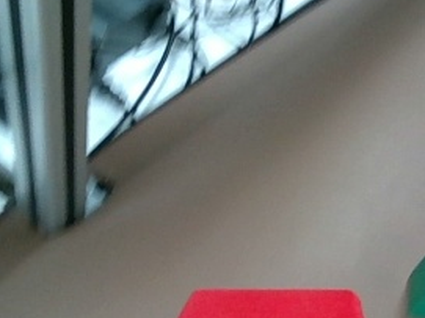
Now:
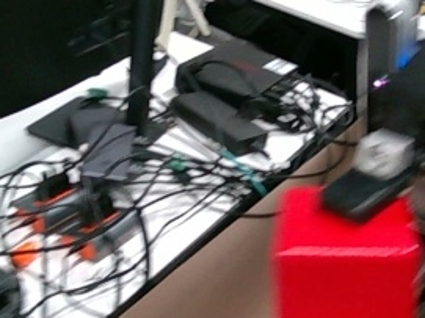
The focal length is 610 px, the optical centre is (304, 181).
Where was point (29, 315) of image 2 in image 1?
[178, 31]
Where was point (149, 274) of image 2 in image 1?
[281, 15]
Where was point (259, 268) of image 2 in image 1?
[380, 27]
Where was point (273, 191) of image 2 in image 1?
out of view
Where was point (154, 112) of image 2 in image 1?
out of view
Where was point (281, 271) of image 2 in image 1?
moved
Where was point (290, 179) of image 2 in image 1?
out of view
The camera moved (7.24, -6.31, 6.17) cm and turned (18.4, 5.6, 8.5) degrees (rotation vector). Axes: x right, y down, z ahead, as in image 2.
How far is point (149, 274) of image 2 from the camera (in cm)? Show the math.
In image 1: (281, 15)
Lens distortion: small
Corrected for the turn = (281, 15) rotated by (-18.4, -5.6, -8.5) degrees = (213, 223)
Disparity in x = 213 − 149 = 64 px
Pixels from centre = 213 − 304 = -91 px
Depth = (focal length × move right − pixels from centre × move ahead) ÷ disparity = (610 × 7.24 − (-91) × 6.17) ÷ 64 = (4416.4 − (-561.47)) ÷ 64 = 4977.87 ÷ 64 = 77.8 cm
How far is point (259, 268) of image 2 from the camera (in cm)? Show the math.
In image 1: (380, 27)
Lens distortion: small
Corrected for the turn = (380, 27) rotated by (-18.4, -5.6, -8.5) degrees = (310, 221)
Disparity in x = 310 − 259 = 51 px
Pixels from centre = 310 − 304 = 6 px
Depth = (focal length × move right − pixels from centre × move ahead) ÷ disparity = (610 × 7.24 − 6 × 6.17) ÷ 51 = (4416.4 − 37.02) ÷ 51 = 4379.38 ÷ 51 = 85.9 cm
